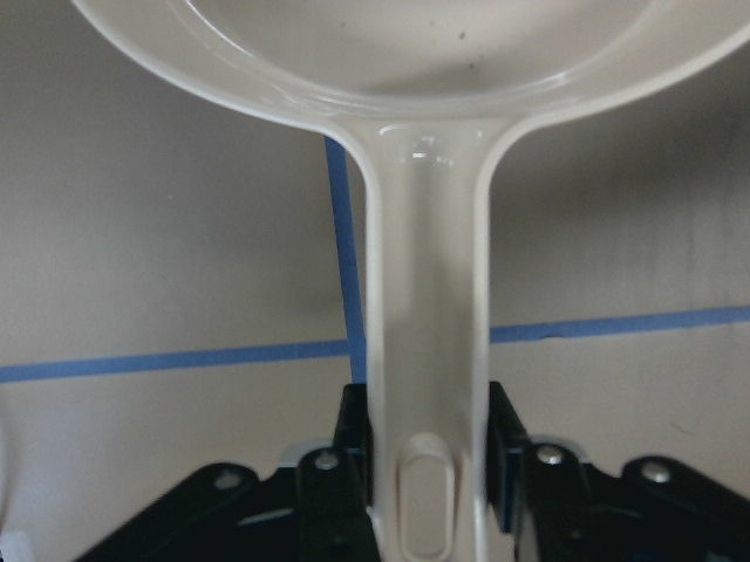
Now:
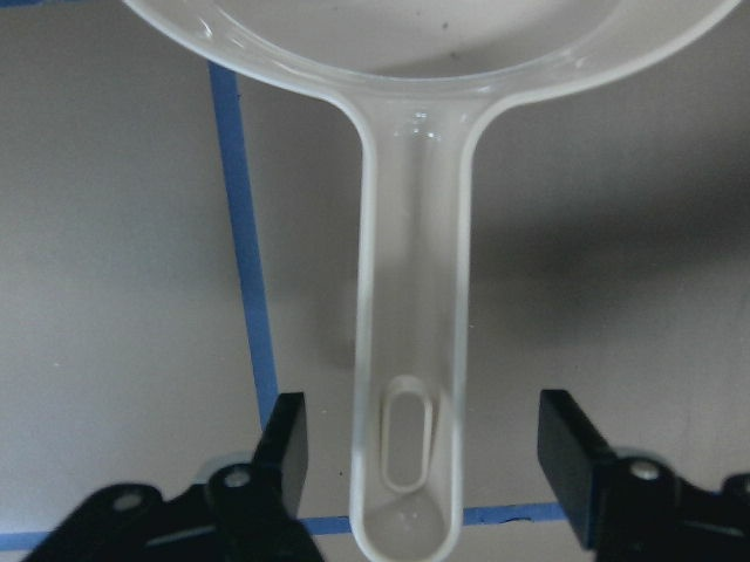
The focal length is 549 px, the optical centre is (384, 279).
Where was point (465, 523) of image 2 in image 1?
[507, 338]
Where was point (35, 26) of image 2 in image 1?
out of view
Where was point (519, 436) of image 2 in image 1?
[552, 257]
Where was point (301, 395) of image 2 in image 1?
on the gripper
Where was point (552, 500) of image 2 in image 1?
[579, 316]
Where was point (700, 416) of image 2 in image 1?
[701, 238]
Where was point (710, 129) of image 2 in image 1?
out of view
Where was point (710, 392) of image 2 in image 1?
[709, 217]
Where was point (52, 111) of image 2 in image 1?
out of view
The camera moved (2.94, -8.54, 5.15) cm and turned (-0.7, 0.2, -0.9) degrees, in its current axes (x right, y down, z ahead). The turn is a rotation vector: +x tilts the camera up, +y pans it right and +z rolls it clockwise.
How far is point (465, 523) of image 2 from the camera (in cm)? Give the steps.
Match in image 1: (507, 338)
Lens distortion: small
With the camera's turn undone = (507, 338) rotated by (0.7, -0.2, 0.9) degrees = (504, 333)
Shift in y = 333 - 523 = -190 px
Pixels from centre = 333 - 279 = 54 px
Depth = (focal length * move down - pixels from centre * move ahead) / shift = (549 * (-8.54) - 54 * 5.15) / (-190) = (-4688.46 - 278.1) / (-190) = -4966.56 / (-190) = 26.1 cm
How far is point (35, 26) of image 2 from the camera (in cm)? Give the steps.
Match in image 1: out of view, so can't triangulate
Estimated depth: about 20.4 cm
